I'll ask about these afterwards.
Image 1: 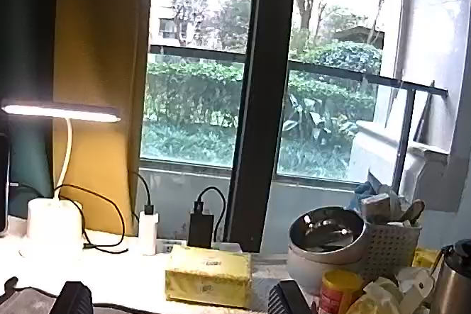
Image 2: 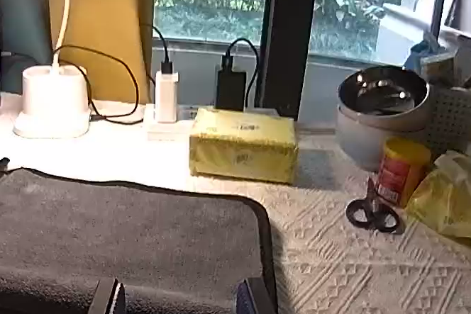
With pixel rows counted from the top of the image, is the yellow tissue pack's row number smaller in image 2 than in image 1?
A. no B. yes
B. yes
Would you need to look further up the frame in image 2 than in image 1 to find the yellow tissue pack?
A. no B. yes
B. yes
